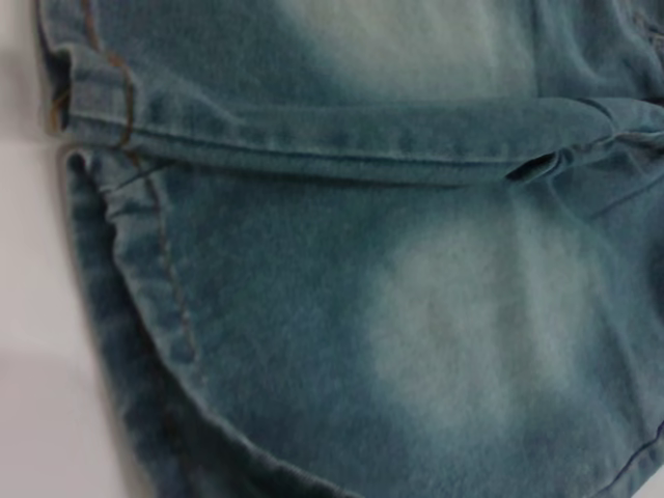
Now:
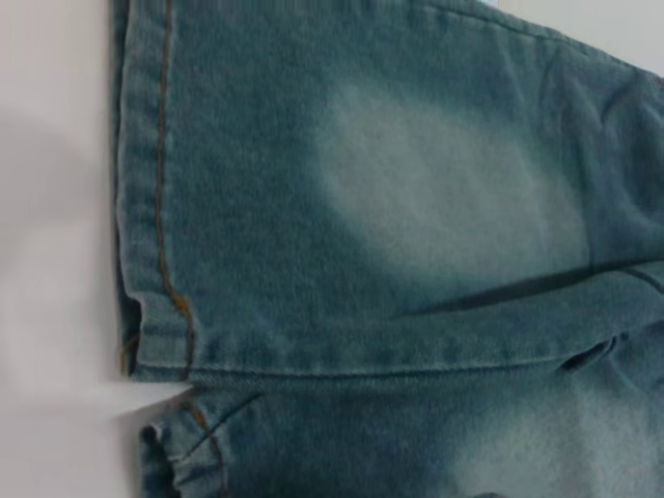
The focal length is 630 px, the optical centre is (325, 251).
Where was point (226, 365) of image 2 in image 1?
[172, 129]
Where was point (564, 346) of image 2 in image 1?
[516, 148]
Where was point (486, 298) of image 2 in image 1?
hidden
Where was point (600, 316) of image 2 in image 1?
[551, 125]
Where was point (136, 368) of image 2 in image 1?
[70, 122]
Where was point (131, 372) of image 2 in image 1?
[64, 127]
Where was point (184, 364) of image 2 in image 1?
[124, 121]
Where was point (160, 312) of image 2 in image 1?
[92, 60]
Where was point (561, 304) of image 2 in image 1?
[514, 111]
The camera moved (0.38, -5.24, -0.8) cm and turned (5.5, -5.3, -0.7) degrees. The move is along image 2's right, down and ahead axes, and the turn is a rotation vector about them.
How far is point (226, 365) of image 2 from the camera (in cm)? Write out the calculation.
Same point in image 1: (172, 129)
Lens distortion: small
Corrected for the turn = (172, 129) rotated by (-5.5, 5.3, 0.7) degrees = (235, 191)
Parallax in y = 191 - 365 = -174 px
Pixels from centre = 191 - 251 = -60 px
Depth = (focal length × move down - pixels from centre × move ahead) / parallax = (630 × (-5.24) - (-60) × (-0.8)) / (-174) = (-3301.2 - 48) / (-174) = -3349.2 / (-174) = 19.2 cm
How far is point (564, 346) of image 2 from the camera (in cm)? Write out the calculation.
Same point in image 1: (516, 148)
Lens distortion: small
Corrected for the turn = (516, 148) rotated by (-5.5, 5.3, 0.7) degrees = (580, 210)
Parallax in y = 210 - 346 = -136 px
Pixels from centre = 210 - 251 = -41 px
Depth = (focal length × move down - pixels from centre × move ahead) / parallax = (630 × (-5.24) - (-41) × (-0.8)) / (-136) = (-3301.2 - 32.8) / (-136) = -3334 / (-136) = 24.5 cm
